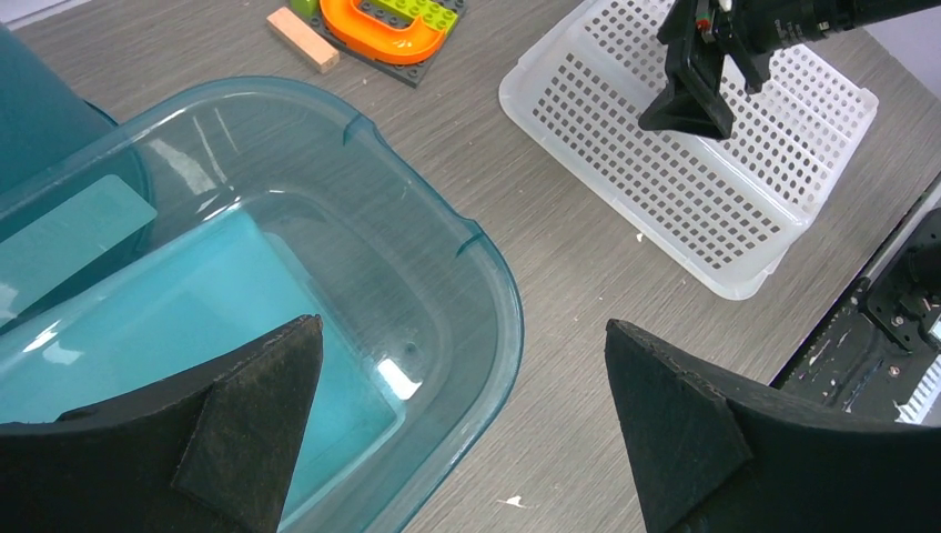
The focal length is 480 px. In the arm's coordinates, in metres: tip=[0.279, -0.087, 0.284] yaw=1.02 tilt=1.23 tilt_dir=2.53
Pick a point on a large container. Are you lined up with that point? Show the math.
Large container: pixel (302, 228)
Spot straight below the gripper: (418, 391)
Offset right in the image ~ -0.087 m
Offset up in the image ~ 0.112 m
Image right, in the arm's axes = (cos(yaw), sin(yaw)) = (cos(1.02), sin(1.02)) = (0.523, 0.852)
Image up, in the arm's axes = (-sin(yaw), cos(yaw)) = (-0.852, 0.523)
Move = offset right * image right + offset up * image up = -0.087 * (0.523, 0.852) + 0.112 * (-0.852, 0.523) = (-0.141, -0.016) m
Target = tip + move = (0.279, -0.087) + (-0.141, -0.016) = (0.138, -0.103) m
Distance to move = sqrt((-0.141)**2 + (-0.016)**2) = 0.142 m
Lined up (within 0.02 m)? 0.142 >= 0.02, so no
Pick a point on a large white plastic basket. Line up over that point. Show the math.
Large white plastic basket: pixel (724, 200)
Spot straight below the gripper: (418, 391)
Offset right in the image ~ 0.263 m
Offset up in the image ~ 0.166 m
Image right, in the arm's axes = (cos(yaw), sin(yaw)) = (cos(1.02), sin(1.02)) = (0.523, 0.852)
Image up, in the arm's axes = (-sin(yaw), cos(yaw)) = (-0.852, 0.523)
Move = offset right * image right + offset up * image up = 0.263 * (0.523, 0.852) + 0.166 * (-0.852, 0.523) = (-0.004, 0.311) m
Target = tip + move = (0.279, -0.087) + (-0.004, 0.311) = (0.275, 0.224) m
Distance to move = sqrt((-0.004)**2 + 0.311**2) = 0.311 m
Already lined up (within 0.02 m)? 0.311 >= 0.02, so no
